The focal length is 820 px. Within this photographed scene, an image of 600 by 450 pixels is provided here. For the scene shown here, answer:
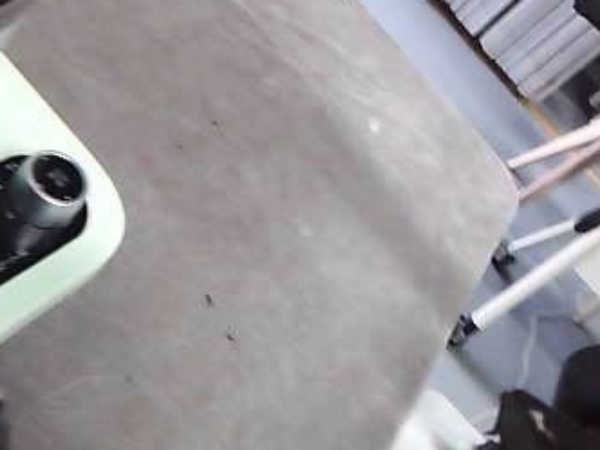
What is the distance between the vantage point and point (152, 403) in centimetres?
43.4

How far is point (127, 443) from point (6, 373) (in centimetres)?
7.1

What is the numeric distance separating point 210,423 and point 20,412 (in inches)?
4.40

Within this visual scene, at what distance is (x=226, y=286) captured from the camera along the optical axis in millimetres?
524

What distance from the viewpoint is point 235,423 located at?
466mm

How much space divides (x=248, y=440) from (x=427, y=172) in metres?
0.403

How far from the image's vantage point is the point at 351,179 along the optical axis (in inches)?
27.49

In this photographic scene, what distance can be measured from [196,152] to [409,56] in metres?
0.418

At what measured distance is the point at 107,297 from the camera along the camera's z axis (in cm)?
45.4

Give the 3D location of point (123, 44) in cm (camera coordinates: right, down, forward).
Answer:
(-12.9, -13.2, 59.3)

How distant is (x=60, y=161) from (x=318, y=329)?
0.785 ft

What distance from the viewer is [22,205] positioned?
0.367 m

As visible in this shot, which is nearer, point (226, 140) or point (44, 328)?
point (44, 328)

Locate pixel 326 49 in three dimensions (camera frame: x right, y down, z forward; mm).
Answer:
(25, -171, 801)

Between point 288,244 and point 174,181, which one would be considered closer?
point 174,181

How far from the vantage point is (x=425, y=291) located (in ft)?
2.224

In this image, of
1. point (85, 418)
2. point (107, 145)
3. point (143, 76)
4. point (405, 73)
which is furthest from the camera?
point (405, 73)

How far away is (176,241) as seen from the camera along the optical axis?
0.516 metres

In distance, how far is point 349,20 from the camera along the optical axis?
87.4 centimetres

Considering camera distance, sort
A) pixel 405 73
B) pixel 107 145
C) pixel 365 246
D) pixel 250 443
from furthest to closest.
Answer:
1. pixel 405 73
2. pixel 365 246
3. pixel 107 145
4. pixel 250 443

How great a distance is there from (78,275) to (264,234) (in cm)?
21.5

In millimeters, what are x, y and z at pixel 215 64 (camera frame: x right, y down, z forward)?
(-68, -130, 657)

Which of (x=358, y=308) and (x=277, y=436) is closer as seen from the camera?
(x=277, y=436)
